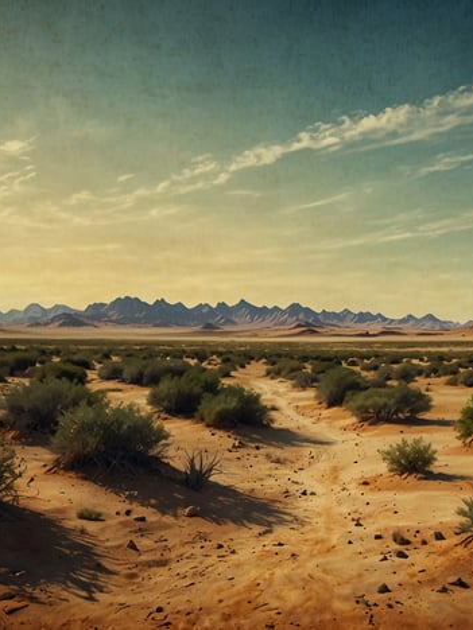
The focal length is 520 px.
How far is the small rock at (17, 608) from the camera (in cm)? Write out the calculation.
Edge pixels: (4, 613), (27, 603)
Physical size ~ 27.8 cm
Size in the image = sqrt((27 - 4)**2 + (613 - 603)**2) = 25 px
Distance from the camera = focal length * physical size / size in the image = 520 * 27.8 / 25 = 578.2 cm
